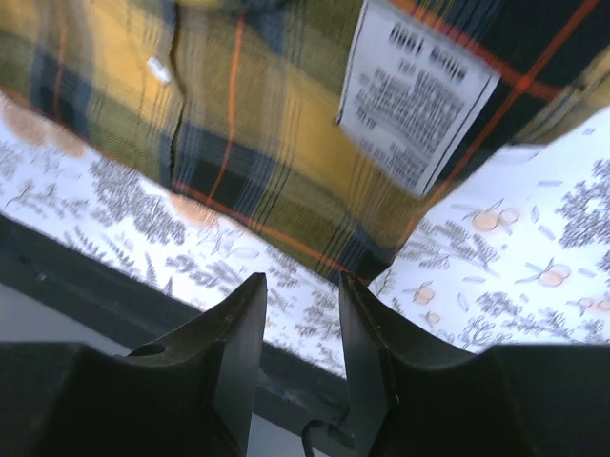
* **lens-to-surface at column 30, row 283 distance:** 15.9 inches.
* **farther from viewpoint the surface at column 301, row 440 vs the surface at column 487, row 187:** The surface at column 301, row 440.
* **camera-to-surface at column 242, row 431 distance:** 3.8 inches.
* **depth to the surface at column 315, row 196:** 7.0 inches.
